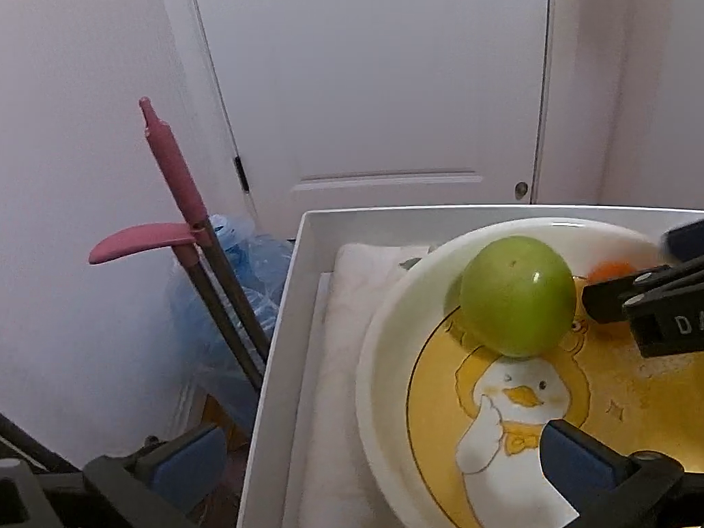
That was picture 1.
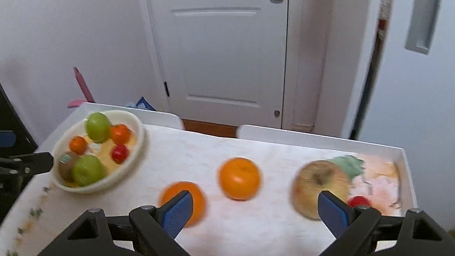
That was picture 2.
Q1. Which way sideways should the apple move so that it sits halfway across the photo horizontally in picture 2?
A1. right

